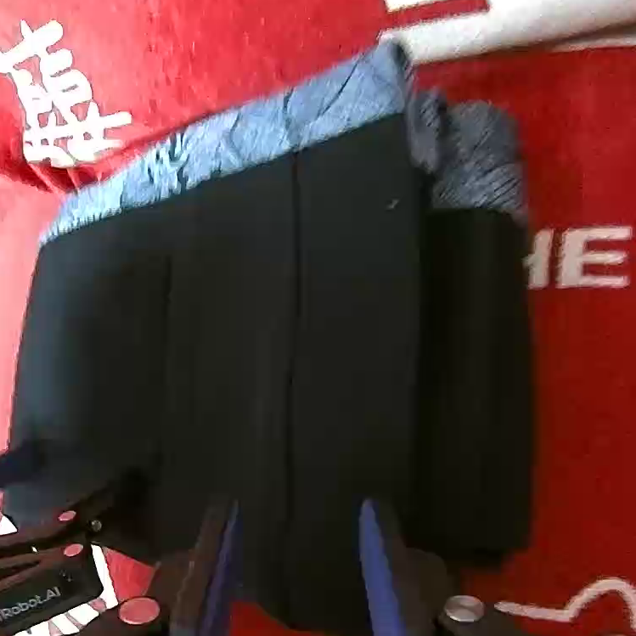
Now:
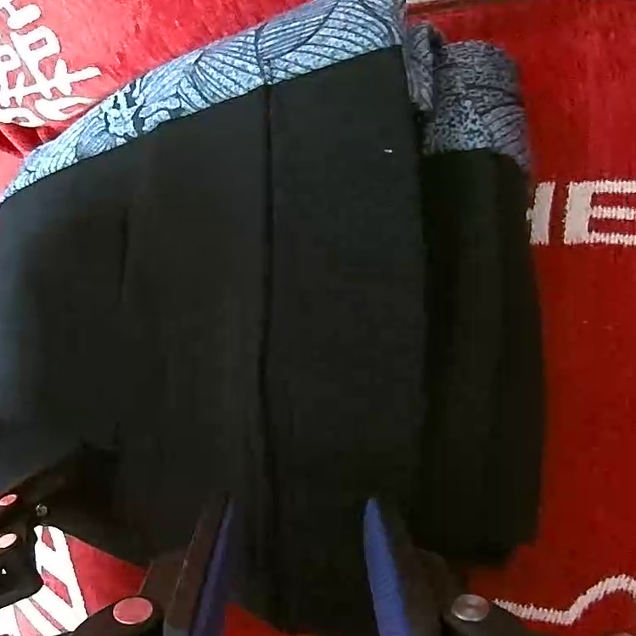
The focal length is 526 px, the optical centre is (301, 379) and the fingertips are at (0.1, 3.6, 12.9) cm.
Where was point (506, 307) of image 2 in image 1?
[505, 348]
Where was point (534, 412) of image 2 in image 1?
[530, 436]
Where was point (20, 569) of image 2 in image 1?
[84, 577]
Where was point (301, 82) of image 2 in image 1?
[323, 147]
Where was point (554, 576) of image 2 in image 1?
[548, 578]
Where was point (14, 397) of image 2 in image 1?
[60, 426]
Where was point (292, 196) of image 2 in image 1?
[315, 249]
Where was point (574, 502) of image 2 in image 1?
[568, 513]
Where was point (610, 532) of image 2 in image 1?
[600, 538]
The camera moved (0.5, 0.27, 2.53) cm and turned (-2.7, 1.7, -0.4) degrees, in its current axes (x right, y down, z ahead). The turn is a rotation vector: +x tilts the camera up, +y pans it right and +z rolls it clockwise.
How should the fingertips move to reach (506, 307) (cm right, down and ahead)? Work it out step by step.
In image 1: (505, 348)
Lens distortion: too large to triangulate
Depth by eye ~ 12.7 cm
Right of the camera ~ 5.3 cm
Down from the camera ~ -1.8 cm
Offset = (right, down, depth) - fingertips = (5.3, -1.8, 12.7) - (0.1, 3.6, 12.9) = (5.2, -5.4, -0.2) cm
Would the fingertips close on that exact spot? no
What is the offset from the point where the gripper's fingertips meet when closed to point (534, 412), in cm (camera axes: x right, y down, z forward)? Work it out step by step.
In image 1: (530, 436)
Lens distortion: too large to triangulate
Depth by eye ~ 13.2 cm
Right of the camera ~ 6.3 cm
Down from the camera ~ 0.9 cm
Offset = (right, down, depth) - fingertips = (6.3, 0.9, 13.2) - (0.1, 3.6, 12.9) = (6.2, -2.7, 0.3) cm
Would the fingertips close on that exact spot? no
